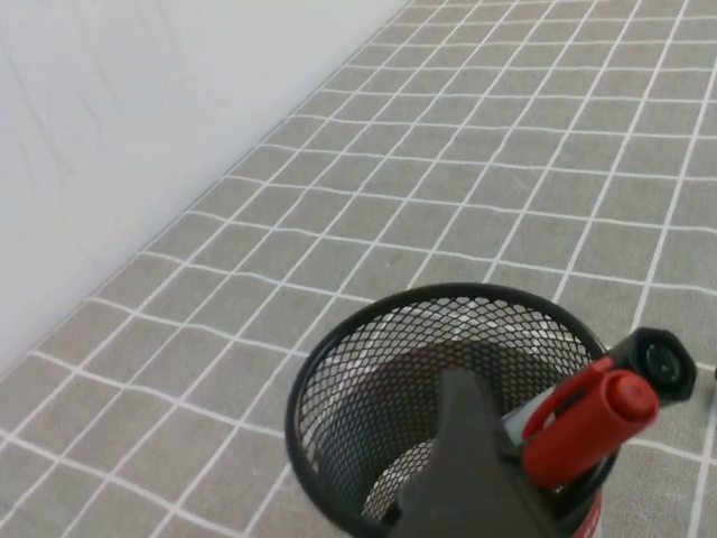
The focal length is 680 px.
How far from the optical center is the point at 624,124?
17.72 inches

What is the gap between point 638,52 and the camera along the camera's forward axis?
522 millimetres

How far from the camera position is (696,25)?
533 millimetres

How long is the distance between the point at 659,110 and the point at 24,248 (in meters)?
0.410

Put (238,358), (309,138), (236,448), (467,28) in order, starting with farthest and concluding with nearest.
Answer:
1. (467,28)
2. (309,138)
3. (238,358)
4. (236,448)

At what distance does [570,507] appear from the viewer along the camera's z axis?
0.333ft

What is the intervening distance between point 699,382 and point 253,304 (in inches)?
9.09

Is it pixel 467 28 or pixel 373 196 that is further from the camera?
pixel 467 28

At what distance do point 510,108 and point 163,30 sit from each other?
24.9cm

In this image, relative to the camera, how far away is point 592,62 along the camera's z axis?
0.526m

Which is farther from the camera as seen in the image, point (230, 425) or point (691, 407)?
point (230, 425)

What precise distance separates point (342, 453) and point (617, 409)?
0.137m

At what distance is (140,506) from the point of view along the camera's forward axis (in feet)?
0.999

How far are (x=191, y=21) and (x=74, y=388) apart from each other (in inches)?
10.18

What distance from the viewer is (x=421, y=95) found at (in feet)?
1.798

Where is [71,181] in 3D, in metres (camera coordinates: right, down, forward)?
(-0.171, -0.059, 0.417)

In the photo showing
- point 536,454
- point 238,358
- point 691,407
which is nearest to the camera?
point 536,454

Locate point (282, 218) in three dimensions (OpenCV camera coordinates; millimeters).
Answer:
(-46, -40, 457)

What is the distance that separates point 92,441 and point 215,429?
65 millimetres

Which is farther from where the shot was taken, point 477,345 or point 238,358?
point 238,358

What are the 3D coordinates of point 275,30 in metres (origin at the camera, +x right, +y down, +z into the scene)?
(-0.061, -0.197, 0.544)

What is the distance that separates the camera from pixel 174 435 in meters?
0.331

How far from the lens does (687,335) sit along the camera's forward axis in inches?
12.13
